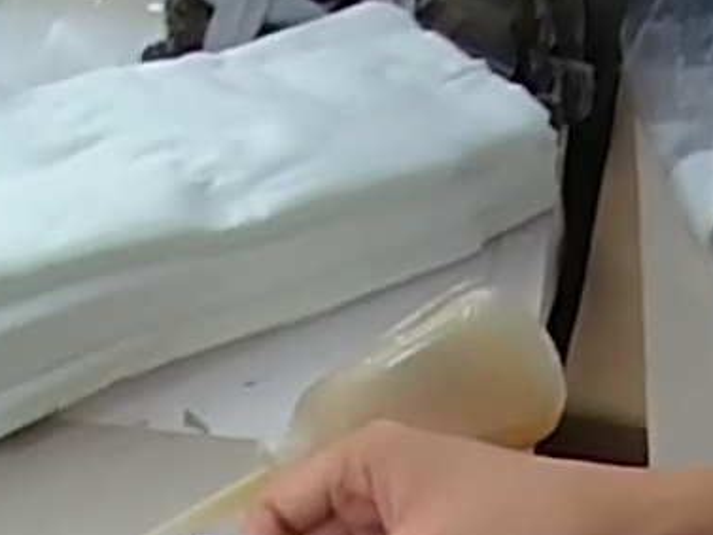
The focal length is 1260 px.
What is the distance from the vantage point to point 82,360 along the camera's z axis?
1.671 ft

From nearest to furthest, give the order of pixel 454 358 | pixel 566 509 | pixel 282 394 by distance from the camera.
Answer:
pixel 566 509, pixel 454 358, pixel 282 394

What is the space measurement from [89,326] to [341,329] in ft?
0.440

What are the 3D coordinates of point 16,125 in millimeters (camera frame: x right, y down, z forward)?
(-159, -66, 590)

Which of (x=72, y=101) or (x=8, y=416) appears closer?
(x=8, y=416)

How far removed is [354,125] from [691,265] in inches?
7.65

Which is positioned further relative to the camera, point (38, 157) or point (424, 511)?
point (38, 157)

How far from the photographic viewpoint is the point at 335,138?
64.3 centimetres

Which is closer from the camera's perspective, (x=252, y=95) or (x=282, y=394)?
(x=282, y=394)

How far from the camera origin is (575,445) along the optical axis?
584 mm

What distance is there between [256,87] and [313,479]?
0.285 meters

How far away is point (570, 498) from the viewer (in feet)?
1.276

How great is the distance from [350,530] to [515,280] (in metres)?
0.297

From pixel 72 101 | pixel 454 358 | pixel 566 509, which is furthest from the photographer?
pixel 72 101

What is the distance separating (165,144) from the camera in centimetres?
57.9

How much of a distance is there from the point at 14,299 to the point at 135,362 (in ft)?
0.215

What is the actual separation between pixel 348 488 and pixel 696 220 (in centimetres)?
35.7

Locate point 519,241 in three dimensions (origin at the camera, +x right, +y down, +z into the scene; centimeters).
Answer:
(9.0, -1.4, 69.9)

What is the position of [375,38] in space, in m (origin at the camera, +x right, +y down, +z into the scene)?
(0.010, -0.128, 0.712)

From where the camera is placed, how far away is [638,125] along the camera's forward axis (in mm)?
828

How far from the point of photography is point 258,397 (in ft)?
1.780

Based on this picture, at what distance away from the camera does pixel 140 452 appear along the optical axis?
51.8cm

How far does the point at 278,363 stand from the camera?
56.3cm
